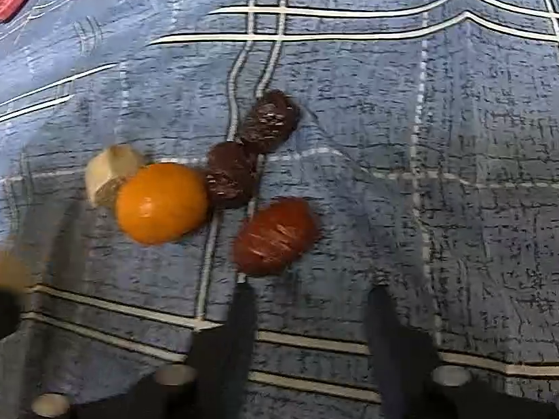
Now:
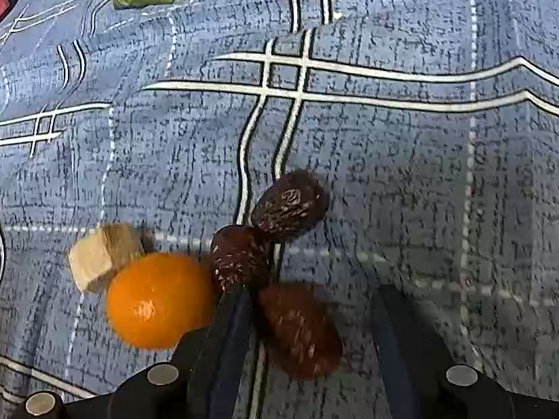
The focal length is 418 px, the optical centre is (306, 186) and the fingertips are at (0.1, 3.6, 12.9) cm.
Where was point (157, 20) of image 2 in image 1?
out of view
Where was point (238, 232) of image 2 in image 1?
[228, 148]
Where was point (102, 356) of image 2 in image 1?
[115, 267]
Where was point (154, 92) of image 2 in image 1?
[158, 46]
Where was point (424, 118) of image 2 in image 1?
[383, 45]
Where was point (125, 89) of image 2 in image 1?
[135, 49]
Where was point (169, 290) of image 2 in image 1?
[166, 188]
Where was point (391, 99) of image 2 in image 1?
[356, 33]
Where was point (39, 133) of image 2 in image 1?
[61, 96]
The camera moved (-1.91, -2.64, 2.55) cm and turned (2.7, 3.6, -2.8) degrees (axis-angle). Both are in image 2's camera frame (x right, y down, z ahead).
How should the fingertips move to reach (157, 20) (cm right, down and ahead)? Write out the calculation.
Same point in image 1: out of view, so can't triangulate
Depth ≈ 21.3 cm
Right of the camera ≈ -8.5 cm
Down from the camera ≈ -9.4 cm
From the fingertips = (right, down, depth) − fingertips = (-8.5, -9.4, 21.3) − (0.1, 3.6, 12.9) = (-8.6, -13.0, 8.4) cm
Is that point where the fingertips would close? no
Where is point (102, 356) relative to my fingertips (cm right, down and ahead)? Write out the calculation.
Same point in image 1: (115, 267)
Lens distortion: too large to triangulate
Depth ≈ 13.8 cm
Right of the camera ≈ -7.9 cm
Down from the camera ≈ 6.6 cm
From the fingertips = (right, down, depth) − fingertips = (-7.9, 6.6, 13.8) − (0.1, 3.6, 12.9) = (-8.0, 3.0, 0.9) cm
Is that point where the fingertips would close? no
